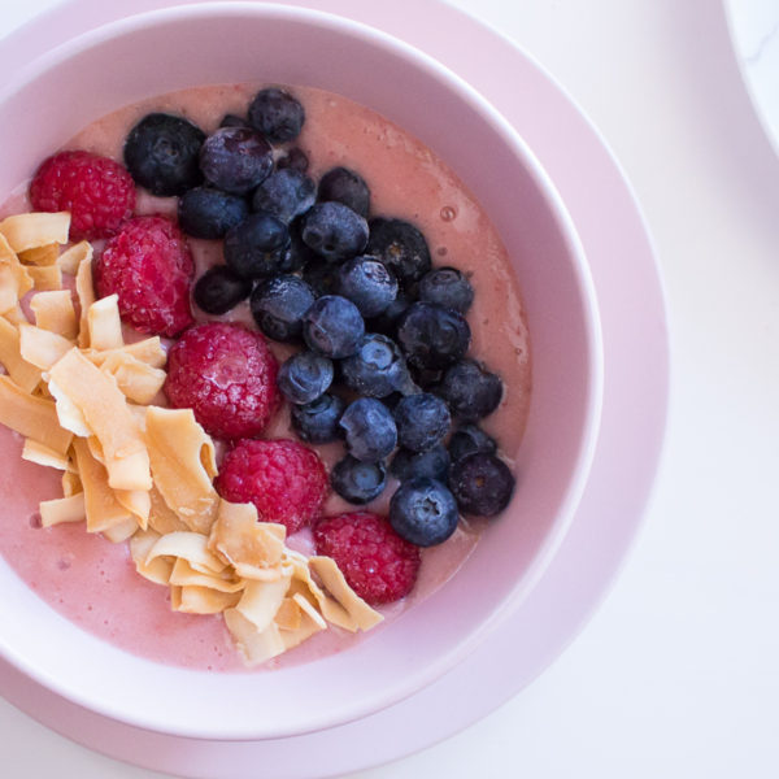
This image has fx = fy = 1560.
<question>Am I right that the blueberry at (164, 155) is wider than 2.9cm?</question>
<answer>no</answer>
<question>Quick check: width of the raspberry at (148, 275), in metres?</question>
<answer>0.020m</answer>
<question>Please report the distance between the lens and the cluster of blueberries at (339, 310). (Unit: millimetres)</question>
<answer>304mm</answer>
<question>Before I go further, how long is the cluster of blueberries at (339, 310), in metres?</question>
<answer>0.102m</answer>
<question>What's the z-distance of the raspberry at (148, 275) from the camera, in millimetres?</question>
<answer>308mm</answer>
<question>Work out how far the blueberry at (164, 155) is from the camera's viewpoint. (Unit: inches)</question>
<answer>12.2in</answer>
